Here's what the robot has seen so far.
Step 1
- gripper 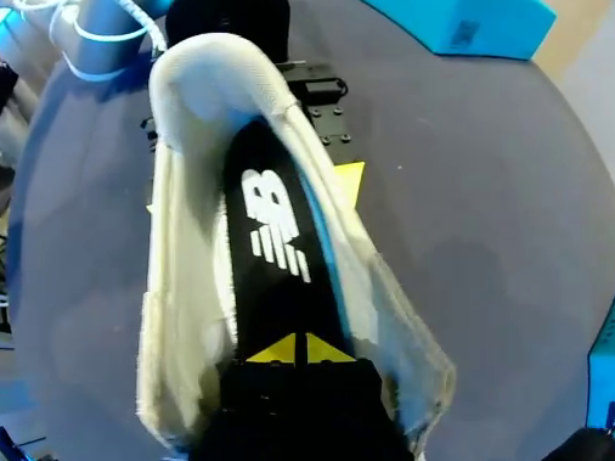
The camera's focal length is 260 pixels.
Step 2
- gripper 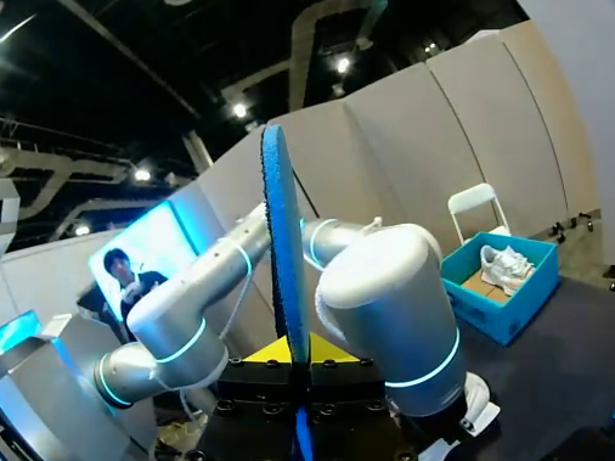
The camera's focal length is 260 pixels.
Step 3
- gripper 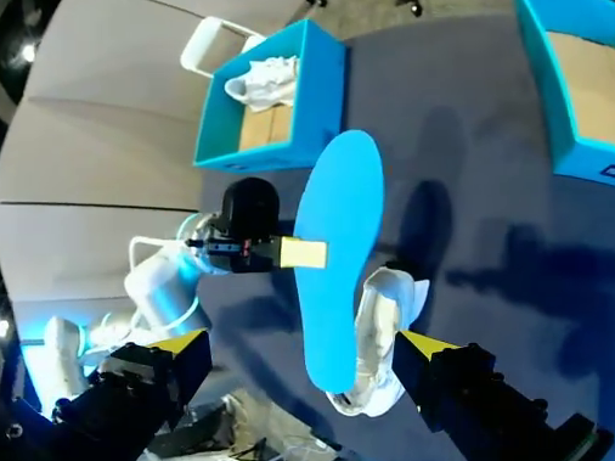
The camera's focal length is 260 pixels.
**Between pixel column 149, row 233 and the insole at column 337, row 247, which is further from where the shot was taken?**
I'd go with pixel column 149, row 233.

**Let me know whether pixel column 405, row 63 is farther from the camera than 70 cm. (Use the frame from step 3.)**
no

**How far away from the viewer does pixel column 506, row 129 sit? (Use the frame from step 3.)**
29.6 cm.

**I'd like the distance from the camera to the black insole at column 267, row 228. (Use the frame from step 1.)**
The camera is 11.7 cm from the black insole at column 267, row 228.

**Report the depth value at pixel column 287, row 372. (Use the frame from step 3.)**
It's 57.9 cm away.

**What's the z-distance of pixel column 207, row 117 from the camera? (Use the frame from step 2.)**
Looks like 464.5 cm.

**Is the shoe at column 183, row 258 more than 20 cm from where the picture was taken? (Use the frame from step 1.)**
no

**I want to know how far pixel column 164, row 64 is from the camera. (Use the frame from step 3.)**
It's roughly 130.5 cm from the lens.

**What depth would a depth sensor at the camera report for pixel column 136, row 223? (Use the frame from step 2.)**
Approximately 176.0 cm.

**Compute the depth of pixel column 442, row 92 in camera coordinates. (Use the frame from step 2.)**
Close to 167.2 cm.

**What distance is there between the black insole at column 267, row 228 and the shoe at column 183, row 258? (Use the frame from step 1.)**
Around 4.1 cm, point to point.

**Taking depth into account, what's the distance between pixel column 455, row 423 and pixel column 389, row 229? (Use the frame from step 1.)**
Estimated: 15.9 cm.

